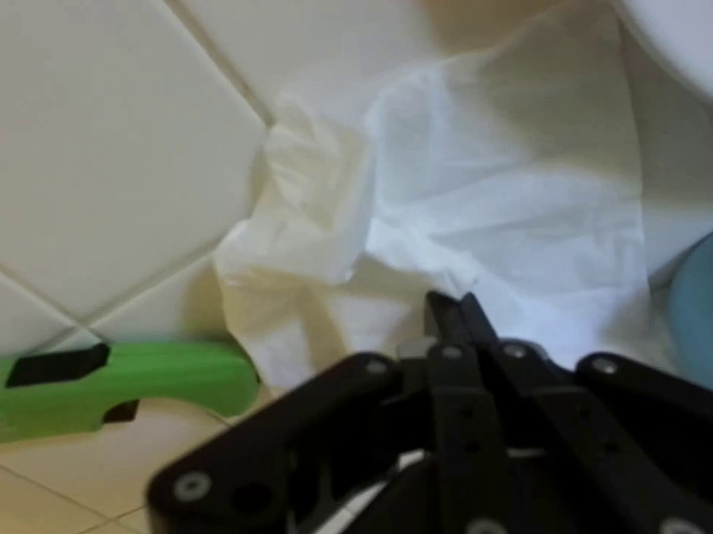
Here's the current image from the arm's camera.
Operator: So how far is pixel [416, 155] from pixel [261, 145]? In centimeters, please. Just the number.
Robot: 4.6
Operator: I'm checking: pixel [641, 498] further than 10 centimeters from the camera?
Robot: no
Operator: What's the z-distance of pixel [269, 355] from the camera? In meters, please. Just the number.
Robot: 0.202
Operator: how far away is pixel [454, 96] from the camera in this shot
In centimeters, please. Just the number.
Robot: 15.4
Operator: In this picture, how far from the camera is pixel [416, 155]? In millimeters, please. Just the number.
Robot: 162
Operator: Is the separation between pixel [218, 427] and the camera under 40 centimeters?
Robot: yes
